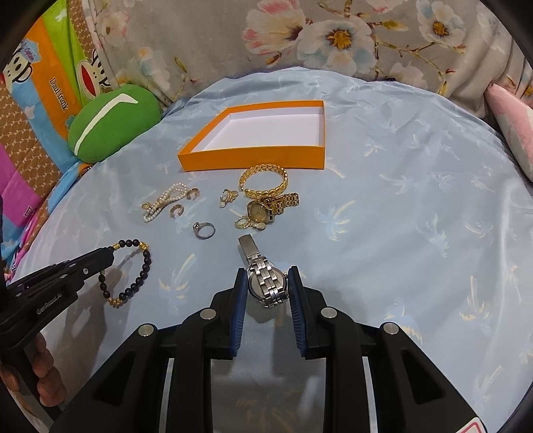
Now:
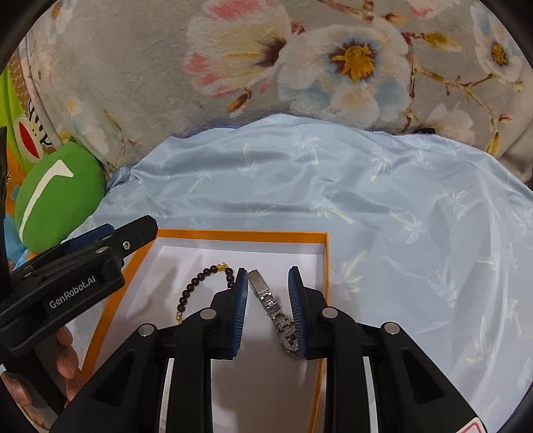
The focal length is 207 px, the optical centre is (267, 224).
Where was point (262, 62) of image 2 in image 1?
[289, 38]
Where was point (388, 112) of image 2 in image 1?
[362, 68]
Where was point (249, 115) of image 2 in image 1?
[279, 66]
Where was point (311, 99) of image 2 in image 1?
[316, 59]
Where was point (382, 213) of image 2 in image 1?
[352, 104]
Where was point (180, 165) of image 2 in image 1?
[235, 90]
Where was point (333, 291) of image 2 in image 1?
[328, 121]
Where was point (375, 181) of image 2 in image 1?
[349, 93]
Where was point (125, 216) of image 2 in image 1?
[193, 118]
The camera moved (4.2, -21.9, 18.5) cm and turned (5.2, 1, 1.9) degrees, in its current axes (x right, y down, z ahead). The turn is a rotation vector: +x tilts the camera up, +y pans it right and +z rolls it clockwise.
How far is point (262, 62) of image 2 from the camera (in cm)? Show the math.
In image 1: (289, 38)
Lens distortion: too large to triangulate
Depth ≈ 23.6 cm
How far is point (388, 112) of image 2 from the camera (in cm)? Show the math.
In image 1: (362, 68)
Lens distortion: too large to triangulate
Depth ≈ 26.7 cm
